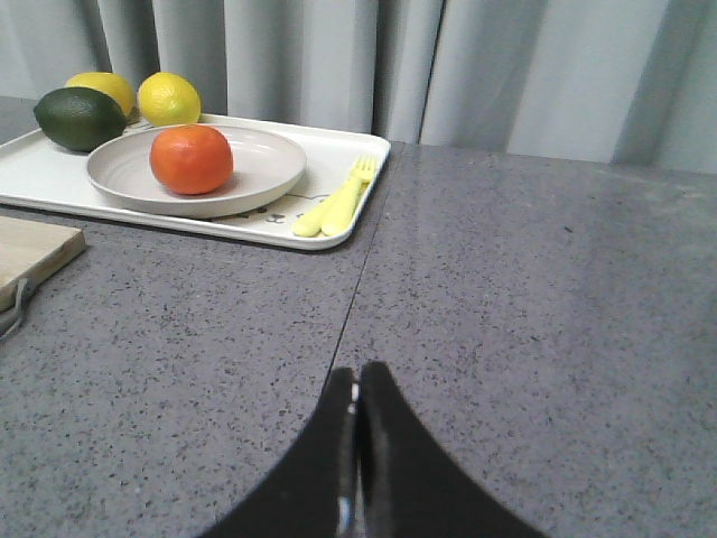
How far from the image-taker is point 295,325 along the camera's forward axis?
0.36 m

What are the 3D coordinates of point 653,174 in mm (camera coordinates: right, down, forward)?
(338, -92, 630)

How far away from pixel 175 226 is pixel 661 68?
54.1cm

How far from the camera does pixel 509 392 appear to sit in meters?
0.32

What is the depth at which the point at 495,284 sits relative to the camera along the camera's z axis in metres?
0.42

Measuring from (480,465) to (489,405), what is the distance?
1.66 inches

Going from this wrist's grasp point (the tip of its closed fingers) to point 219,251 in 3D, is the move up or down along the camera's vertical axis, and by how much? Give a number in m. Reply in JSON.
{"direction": "up", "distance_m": 0.035}

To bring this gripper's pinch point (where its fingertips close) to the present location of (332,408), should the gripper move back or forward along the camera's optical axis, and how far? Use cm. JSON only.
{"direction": "back", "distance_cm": 2.3}

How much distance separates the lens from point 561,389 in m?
0.32

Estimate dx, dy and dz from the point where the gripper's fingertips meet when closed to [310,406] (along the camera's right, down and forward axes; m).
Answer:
(-0.027, 0.049, 0.183)

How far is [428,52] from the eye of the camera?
2.086ft

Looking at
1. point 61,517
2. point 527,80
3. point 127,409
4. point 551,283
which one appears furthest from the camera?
point 527,80

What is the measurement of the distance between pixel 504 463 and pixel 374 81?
0.52 meters

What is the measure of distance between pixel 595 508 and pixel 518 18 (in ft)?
1.72

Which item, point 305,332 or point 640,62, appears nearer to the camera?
point 305,332

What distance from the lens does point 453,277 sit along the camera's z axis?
42.1 centimetres

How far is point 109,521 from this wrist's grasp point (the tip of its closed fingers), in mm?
182

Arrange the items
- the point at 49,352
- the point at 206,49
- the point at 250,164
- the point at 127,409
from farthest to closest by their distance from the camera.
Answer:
the point at 206,49, the point at 250,164, the point at 49,352, the point at 127,409

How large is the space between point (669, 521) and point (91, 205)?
46.9 centimetres

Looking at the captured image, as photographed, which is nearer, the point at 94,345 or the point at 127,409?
the point at 127,409

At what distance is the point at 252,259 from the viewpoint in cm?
42.8

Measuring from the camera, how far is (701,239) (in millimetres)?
496

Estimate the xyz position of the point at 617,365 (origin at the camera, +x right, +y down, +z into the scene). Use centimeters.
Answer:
(16.2, 6.8, 34.2)

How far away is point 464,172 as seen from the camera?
60.8 cm

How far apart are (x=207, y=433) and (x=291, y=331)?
91 millimetres

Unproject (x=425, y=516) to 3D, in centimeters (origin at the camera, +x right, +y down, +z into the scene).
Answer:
(0.8, 3.0, 6.4)

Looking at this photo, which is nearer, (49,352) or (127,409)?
(127,409)
